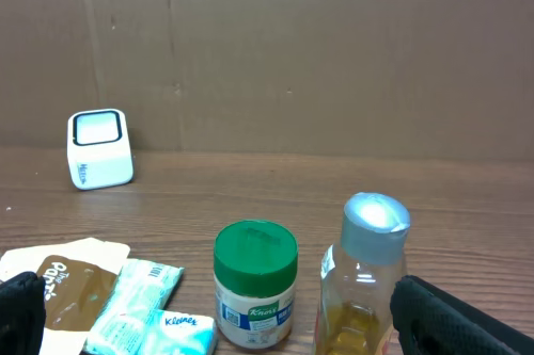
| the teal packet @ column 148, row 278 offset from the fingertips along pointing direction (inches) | 7 |
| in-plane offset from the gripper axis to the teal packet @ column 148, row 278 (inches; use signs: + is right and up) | (-3, -6) |
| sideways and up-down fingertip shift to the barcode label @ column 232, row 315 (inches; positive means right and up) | (0, -6) |
